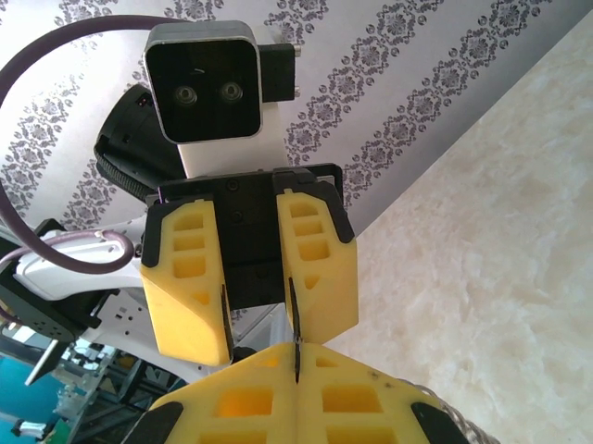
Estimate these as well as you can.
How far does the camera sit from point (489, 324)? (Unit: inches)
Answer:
~15.3 inches
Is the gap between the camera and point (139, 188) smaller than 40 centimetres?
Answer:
Yes
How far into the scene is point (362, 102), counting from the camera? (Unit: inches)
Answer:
~25.6 inches
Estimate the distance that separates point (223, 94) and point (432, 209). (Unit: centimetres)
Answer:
~50.1 centimetres
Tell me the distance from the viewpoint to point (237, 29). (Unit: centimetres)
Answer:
~14.2 centimetres
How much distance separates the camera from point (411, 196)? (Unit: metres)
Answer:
~0.654 metres
